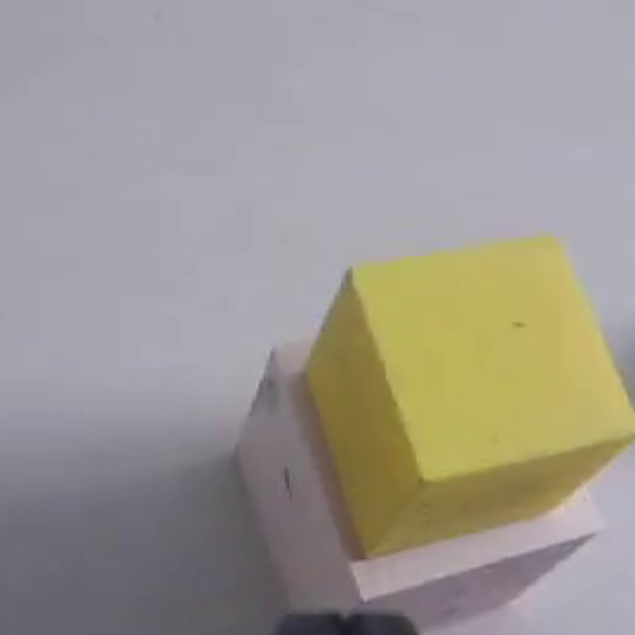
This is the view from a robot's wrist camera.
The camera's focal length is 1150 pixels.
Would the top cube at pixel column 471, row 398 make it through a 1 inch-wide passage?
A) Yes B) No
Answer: B
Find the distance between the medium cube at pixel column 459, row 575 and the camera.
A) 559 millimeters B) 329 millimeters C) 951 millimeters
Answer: B
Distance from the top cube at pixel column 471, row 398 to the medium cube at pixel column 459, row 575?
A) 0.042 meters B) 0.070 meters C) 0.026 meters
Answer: B
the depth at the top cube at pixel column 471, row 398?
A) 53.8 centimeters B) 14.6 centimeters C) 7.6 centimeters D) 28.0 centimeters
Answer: D
